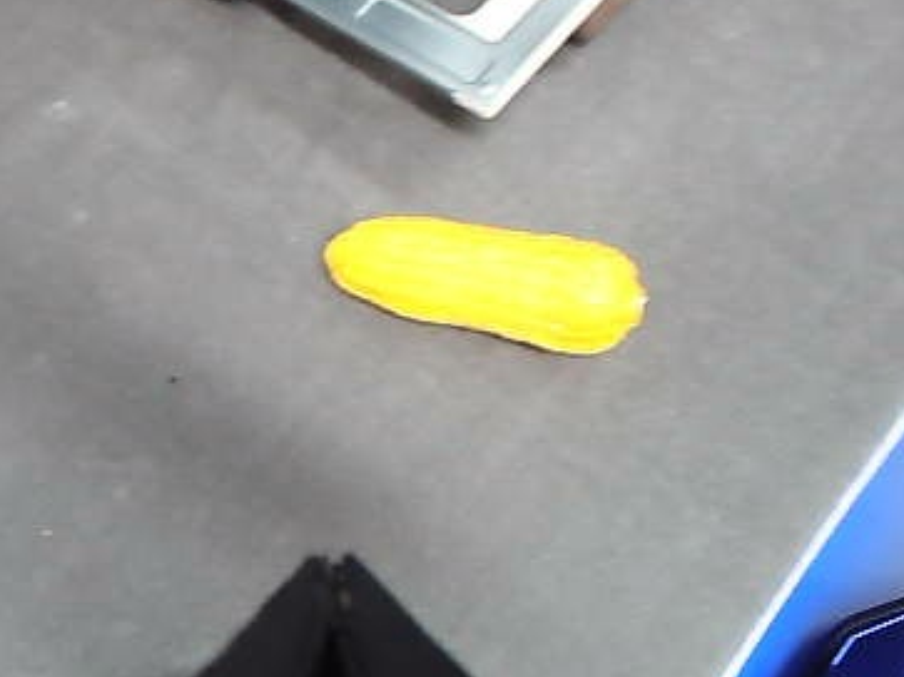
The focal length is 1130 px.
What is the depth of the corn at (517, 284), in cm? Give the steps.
True size ≈ 13.5 cm
Edge pixels: (328, 247), (640, 309)
Apparent size = √((640 - 328)² + (309 - 247)²) = 318 px
Depth = focal length × true size / apparent size = 1130 × 13.5 / 318 = 48.0 cm
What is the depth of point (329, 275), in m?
0.514
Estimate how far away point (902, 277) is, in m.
0.461
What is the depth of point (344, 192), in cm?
52.9
